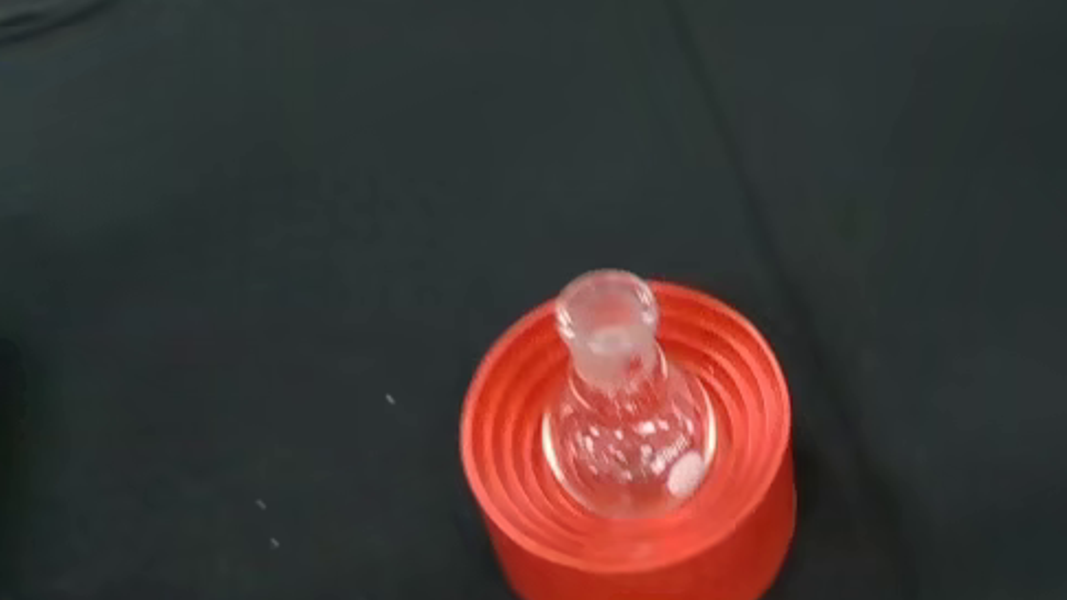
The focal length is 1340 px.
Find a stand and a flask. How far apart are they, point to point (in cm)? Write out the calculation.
Stand: pixel (633, 546), depth ≈ 35.9 cm
Flask: pixel (615, 409), depth ≈ 36.3 cm
Difference across the image ≈ 3.5 cm
Depth difference = 36.3 - 35.9 = 0.4 cm
Distance = √(difference across the image² + depth difference²) = √(3.5² + 0.4²) = 3.5 cm
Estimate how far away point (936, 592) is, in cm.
38.5
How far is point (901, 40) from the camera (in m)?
0.55
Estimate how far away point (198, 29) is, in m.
0.61
